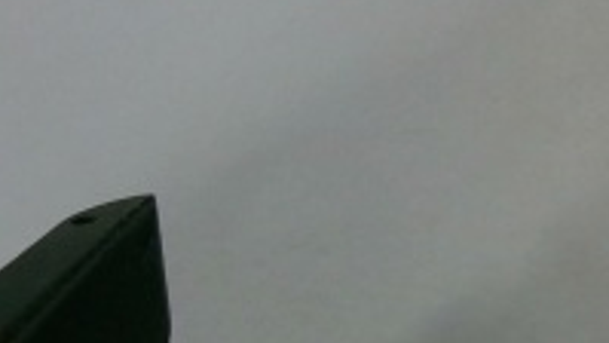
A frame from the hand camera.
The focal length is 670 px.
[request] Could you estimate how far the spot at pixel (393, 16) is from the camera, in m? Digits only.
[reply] 0.192
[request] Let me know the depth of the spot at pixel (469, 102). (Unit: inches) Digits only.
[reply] 6.8
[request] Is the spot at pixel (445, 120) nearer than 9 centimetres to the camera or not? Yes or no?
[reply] no
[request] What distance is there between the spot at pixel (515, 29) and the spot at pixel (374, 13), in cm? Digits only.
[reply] 4.1
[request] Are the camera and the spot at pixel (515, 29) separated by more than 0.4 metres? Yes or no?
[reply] no
